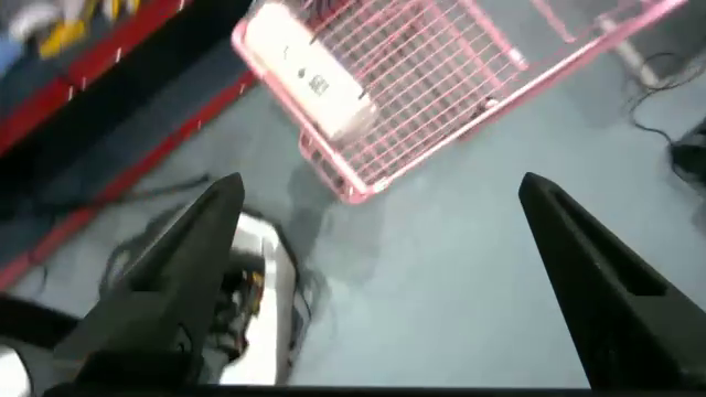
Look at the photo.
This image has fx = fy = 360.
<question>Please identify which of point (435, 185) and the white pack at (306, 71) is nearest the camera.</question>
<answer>white pack at (306, 71)</answer>
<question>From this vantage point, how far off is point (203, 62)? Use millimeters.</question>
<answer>1120</answer>
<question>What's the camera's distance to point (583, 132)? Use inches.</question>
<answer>47.7</answer>
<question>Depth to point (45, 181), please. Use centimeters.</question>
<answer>111.2</answer>
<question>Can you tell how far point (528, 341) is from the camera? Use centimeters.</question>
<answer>119.7</answer>
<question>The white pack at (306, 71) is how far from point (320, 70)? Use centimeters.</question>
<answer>2.0</answer>
